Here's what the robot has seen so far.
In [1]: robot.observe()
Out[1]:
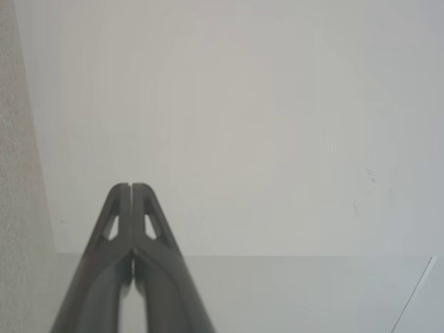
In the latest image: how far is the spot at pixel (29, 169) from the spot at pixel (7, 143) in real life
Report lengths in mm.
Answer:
67
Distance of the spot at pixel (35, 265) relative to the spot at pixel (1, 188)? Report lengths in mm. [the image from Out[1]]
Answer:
135
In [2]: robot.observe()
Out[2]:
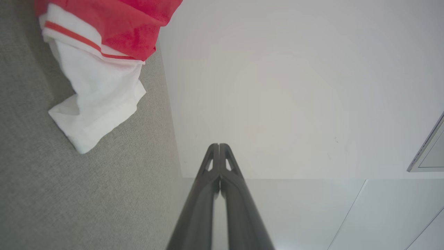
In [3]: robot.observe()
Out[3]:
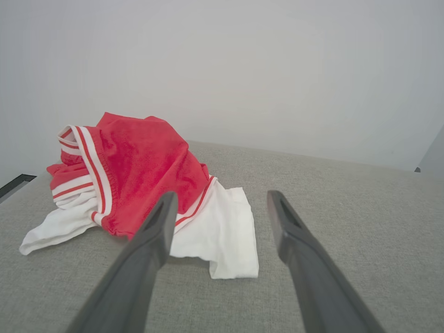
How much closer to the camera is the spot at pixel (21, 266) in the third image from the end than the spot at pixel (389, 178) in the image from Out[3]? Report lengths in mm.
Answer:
69
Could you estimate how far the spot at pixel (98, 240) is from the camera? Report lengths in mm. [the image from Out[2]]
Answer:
172
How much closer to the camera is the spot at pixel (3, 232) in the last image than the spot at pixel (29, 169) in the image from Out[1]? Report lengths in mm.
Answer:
86
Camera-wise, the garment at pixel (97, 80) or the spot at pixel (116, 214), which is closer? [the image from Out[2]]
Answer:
garment at pixel (97, 80)
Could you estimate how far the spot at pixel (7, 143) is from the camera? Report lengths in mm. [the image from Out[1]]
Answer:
282
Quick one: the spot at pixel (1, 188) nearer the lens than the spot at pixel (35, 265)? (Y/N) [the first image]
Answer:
Y
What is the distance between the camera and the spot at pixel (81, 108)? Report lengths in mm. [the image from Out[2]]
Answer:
127
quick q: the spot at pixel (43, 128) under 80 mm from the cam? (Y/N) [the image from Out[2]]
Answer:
N
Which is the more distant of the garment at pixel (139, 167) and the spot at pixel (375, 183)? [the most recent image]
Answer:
spot at pixel (375, 183)
